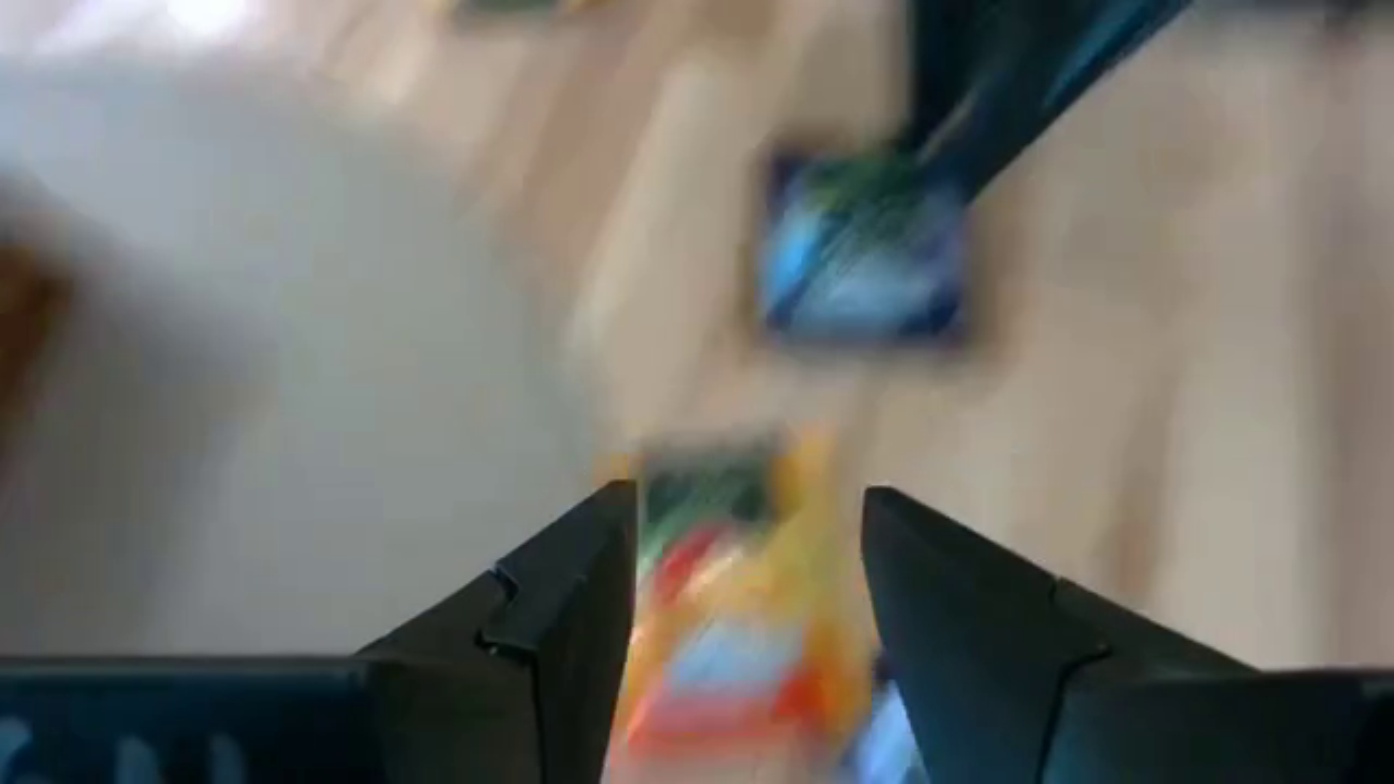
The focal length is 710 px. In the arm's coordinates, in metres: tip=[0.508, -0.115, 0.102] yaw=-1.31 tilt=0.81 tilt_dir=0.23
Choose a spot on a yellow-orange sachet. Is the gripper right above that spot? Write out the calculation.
Yellow-orange sachet: pixel (732, 621)
Going straight down, the gripper lands at: (731, 611)
Error right in the picture ≈ 0.000 m
Error up in the picture ≈ -0.002 m
Picture right, in the arm's axes = (cos(yaw), sin(yaw)) = (cos(-1.31), sin(-1.31)) = (0.258, -0.966)
Picture up, in the arm's axes = (-sin(yaw), cos(yaw)) = (0.966, 0.258)
Move = error right · picture right + error up · picture up = 0.000 · (0.258, -0.966) + (-0.002) · (0.966, 0.258) = (-0.002, -0.001) m
New position = tip + move = (0.508, -0.115) + (-0.002, -0.001) = (0.506, -0.116) m
Distance to move = √((-0.002)² + (-0.001)²) = 0.002 m
Lined up (within 0.02 m)? 0.002 < 0.02, so yes
